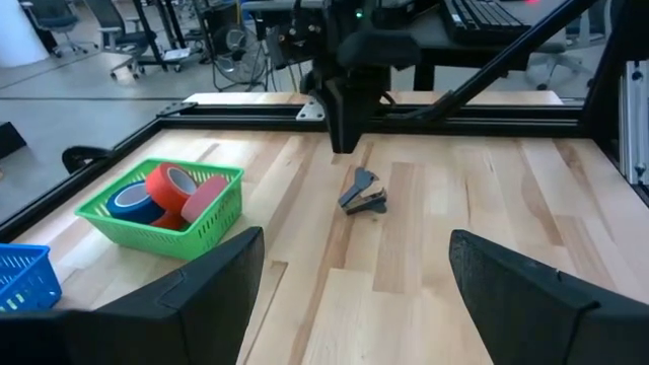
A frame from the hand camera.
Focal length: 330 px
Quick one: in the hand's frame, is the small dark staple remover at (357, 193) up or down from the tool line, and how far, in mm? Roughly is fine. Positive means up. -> -79
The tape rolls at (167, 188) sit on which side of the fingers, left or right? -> left
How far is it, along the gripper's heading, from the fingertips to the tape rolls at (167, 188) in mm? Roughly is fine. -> 234
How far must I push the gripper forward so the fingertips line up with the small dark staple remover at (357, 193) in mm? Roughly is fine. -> 248
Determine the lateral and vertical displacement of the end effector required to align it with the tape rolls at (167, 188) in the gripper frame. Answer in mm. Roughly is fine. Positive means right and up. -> -183, -68
